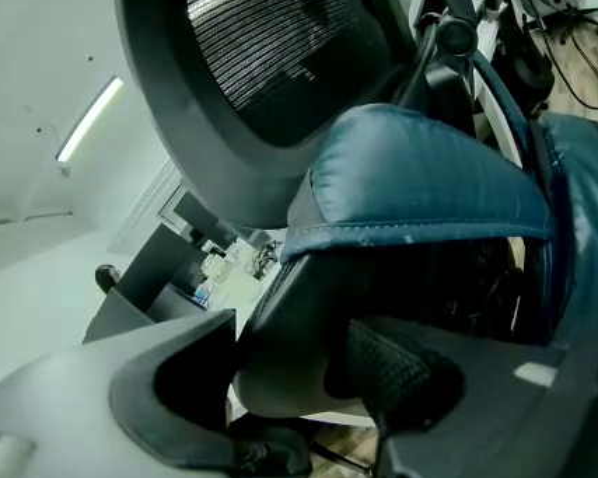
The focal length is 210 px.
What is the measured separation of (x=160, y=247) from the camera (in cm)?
96.0

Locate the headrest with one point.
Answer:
(259, 28)

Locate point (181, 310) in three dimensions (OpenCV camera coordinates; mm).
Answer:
(-542, 345, 895)

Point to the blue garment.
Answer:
(426, 174)

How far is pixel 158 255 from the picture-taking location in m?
0.96

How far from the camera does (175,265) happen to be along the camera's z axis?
1.01 m

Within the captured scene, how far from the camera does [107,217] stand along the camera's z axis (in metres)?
2.65

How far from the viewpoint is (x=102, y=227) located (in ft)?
8.72

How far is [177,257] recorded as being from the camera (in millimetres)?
1012

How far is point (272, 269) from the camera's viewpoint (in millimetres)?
712

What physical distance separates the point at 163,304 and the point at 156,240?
1.071ft

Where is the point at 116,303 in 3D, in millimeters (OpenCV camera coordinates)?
(-715, 277, 671)

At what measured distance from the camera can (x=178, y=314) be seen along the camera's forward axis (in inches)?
35.06
